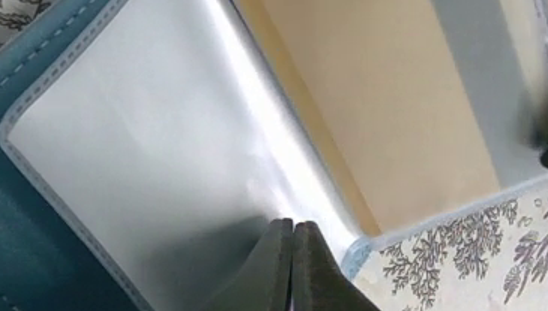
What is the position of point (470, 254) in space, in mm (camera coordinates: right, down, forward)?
(67, 34, 218)

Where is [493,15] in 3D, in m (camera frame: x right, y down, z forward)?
(0.045, -0.028, 0.129)

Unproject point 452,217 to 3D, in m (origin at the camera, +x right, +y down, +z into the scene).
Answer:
(0.044, 0.015, 0.156)

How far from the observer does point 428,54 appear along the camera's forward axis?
133 millimetres

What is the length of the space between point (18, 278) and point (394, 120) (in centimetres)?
8.1

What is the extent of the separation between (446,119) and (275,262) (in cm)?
5.4

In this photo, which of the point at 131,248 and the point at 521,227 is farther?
the point at 521,227

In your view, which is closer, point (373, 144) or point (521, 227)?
point (373, 144)

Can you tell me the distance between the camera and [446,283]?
0.685ft

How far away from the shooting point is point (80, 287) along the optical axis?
0.386 feet

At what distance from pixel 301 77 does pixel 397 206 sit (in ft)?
0.136

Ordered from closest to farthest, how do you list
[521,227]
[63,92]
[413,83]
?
1. [63,92]
2. [413,83]
3. [521,227]

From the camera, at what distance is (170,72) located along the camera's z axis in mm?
125

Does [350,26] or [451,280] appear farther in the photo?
[451,280]

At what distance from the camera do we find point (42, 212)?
0.112m

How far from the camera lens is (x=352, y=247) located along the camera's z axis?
0.541 feet

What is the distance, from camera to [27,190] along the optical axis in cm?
11.0

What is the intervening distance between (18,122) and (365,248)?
0.094m

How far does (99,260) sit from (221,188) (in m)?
0.030

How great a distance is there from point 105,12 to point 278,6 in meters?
0.034

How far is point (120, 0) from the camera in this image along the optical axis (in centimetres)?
11.7

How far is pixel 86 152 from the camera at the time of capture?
115mm

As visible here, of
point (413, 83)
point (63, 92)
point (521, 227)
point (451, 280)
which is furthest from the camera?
point (521, 227)
